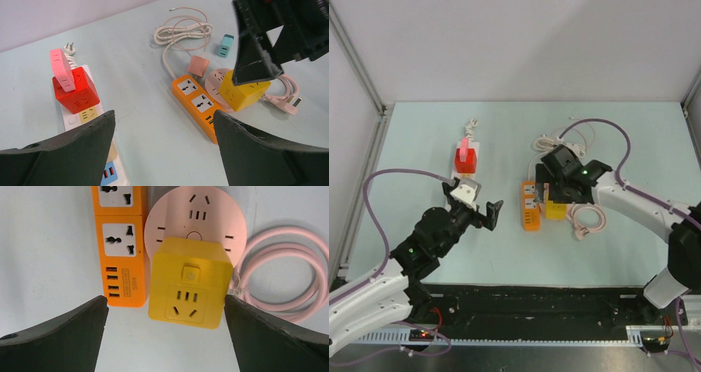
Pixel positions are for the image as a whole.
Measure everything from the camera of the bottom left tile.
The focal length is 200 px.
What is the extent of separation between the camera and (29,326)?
311 millimetres

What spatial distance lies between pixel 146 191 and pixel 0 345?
0.187 metres

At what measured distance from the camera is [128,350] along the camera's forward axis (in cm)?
30.1

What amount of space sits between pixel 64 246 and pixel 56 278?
0.048 meters

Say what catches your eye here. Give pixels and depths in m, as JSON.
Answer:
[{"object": "pink round socket", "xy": [200, 201], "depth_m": 0.185}, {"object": "yellow cube", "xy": [188, 282], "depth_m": 0.153}]

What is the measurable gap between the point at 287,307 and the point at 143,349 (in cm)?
20.0

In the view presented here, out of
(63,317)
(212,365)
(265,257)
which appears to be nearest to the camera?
(63,317)

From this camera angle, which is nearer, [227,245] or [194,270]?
[194,270]

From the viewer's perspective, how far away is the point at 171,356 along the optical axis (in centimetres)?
29.4

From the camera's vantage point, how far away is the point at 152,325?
27.8cm

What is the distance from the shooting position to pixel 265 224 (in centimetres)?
20.9

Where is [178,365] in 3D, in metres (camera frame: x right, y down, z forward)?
(0.021, 0.129, 0.299)

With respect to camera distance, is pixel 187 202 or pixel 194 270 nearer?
pixel 194 270

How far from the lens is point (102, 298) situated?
138 mm

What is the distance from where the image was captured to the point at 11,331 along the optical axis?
0.321m

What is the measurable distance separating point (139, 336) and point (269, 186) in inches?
9.59

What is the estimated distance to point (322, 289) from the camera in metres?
0.218

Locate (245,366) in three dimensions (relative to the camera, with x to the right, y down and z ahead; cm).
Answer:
(4.6, 4.9, 11.2)
